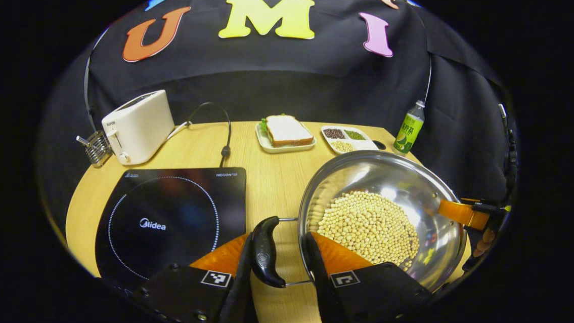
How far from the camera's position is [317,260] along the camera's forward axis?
0.085 meters

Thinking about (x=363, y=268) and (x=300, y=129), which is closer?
(x=363, y=268)

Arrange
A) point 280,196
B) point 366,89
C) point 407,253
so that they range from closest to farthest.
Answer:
point 407,253 < point 280,196 < point 366,89

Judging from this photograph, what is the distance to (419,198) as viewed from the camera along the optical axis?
0.672ft

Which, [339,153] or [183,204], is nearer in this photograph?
[183,204]

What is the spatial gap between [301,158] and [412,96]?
59.7cm

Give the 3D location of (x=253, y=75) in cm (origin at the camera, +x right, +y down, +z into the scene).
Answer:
(-10.9, -32.4, 45.6)

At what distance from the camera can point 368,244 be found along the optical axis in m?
0.167

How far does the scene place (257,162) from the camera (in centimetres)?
33.5

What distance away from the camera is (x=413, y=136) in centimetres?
37.4

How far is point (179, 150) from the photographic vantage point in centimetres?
33.4

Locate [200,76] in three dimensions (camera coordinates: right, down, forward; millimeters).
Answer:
(-283, -318, 405)

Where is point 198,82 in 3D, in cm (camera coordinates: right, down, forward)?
(-29.1, -30.0, 41.6)

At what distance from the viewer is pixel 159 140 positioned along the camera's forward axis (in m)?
0.320

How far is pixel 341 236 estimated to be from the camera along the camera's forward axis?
179mm

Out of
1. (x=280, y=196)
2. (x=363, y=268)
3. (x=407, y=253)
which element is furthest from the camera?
(x=280, y=196)

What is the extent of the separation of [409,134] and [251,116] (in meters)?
0.536

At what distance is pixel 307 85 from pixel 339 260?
0.577 meters

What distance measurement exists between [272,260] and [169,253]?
12.6 cm

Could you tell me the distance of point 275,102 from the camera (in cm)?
54.0

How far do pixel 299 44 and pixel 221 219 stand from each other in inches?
23.05

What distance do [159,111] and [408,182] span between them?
58.3 cm

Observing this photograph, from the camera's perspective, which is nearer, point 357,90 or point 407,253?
point 407,253
